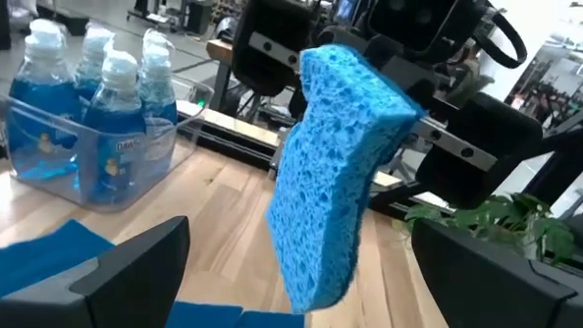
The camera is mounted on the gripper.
> Which direction, right or left, must x grow across the image so that the bottle at (111, 161) gets a smaller x than the sponge at (361, 114)? Format: JSON
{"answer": "right"}
> Tracing a straight line with your finger from the sponge at (361, 114) toward the bottle at (111, 161), do you move left or right? Format: JSON
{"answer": "left"}
> If the camera fired its flash, would the bottle at (111, 161) catch more of that light than the sponge at (361, 114)? Format: JSON
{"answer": "no"}
> If the two were slid sideways, each keeping its distance from the camera, until they overlapped in the picture, which of the sponge at (361, 114) or the bottle at (111, 161) would be on top? Format: JSON
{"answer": "the sponge"}
